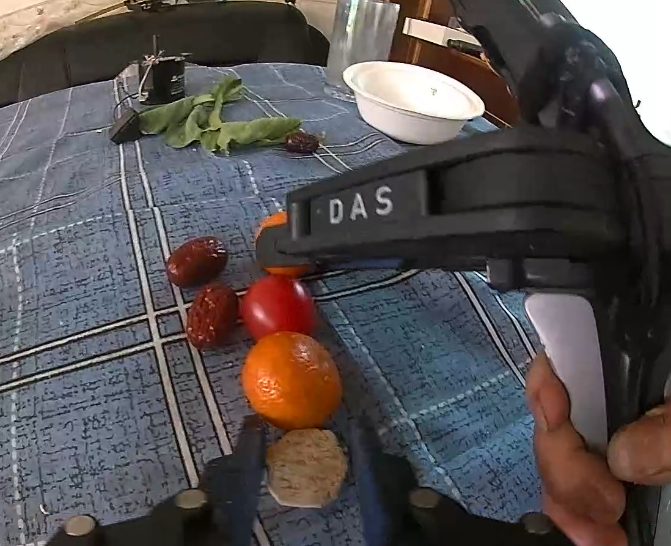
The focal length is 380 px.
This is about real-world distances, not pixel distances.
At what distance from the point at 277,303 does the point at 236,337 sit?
2.8cm

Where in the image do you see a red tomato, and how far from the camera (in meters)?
(278, 306), 0.144 meters

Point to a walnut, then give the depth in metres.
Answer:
[307, 467], 0.103 metres

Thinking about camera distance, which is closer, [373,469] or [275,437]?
[373,469]

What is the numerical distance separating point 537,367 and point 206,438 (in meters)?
0.11

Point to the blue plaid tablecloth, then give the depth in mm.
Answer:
[35,345], 129 mm

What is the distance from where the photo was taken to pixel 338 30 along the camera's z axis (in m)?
0.43

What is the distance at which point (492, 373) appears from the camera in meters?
0.17

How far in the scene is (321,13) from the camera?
1.26 meters

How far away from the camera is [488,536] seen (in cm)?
5.8

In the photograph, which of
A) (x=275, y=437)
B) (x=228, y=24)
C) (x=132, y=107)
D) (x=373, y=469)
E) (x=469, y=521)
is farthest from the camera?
(x=228, y=24)

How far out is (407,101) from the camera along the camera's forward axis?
41.5 centimetres

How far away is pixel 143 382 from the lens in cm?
13.1

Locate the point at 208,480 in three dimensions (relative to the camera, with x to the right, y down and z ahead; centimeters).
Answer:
(-3.1, 5.0, 7.8)

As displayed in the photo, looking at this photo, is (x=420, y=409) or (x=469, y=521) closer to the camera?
(x=469, y=521)

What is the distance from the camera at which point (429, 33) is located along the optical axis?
87.7cm

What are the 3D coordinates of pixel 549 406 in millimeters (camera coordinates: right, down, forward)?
(61, 35, 88)

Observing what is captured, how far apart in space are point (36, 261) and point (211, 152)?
0.544 feet

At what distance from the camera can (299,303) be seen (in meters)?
0.15

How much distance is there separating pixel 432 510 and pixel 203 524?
0.166 feet
